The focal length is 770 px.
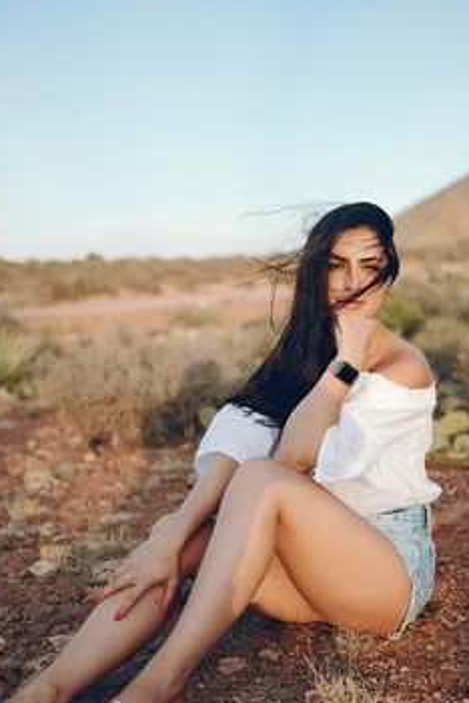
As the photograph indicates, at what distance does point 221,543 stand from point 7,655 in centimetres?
115

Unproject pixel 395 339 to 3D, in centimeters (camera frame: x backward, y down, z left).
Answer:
(-292, -5, -62)

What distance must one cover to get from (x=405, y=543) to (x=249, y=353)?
6.63 meters

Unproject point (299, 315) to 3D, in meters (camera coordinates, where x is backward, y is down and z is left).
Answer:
(-3.10, -0.14, -0.26)

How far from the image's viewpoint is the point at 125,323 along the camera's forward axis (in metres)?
15.8

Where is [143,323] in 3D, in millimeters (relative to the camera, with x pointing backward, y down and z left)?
(-16088, -568, 1874)

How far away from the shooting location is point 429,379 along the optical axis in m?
2.76

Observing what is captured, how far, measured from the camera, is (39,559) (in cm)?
390

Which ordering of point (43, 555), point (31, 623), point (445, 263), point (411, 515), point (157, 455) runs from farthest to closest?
point (445, 263) → point (157, 455) → point (43, 555) → point (31, 623) → point (411, 515)

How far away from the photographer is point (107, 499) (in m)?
5.02

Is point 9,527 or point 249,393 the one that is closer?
point 249,393

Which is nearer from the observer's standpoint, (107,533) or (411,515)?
(411,515)

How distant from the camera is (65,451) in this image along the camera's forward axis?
6261 mm

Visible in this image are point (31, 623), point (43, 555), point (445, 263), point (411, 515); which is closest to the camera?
point (411, 515)

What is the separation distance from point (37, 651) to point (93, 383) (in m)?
3.88

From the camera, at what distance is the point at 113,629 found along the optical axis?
240 cm

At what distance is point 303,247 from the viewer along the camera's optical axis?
3008 millimetres

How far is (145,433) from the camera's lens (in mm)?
6319

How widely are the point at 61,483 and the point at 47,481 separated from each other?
0.33 feet

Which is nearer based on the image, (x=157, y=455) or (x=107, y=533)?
(x=107, y=533)

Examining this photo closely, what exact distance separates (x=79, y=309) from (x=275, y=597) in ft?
53.8

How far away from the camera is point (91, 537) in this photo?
4151 mm

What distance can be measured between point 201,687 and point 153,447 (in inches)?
148
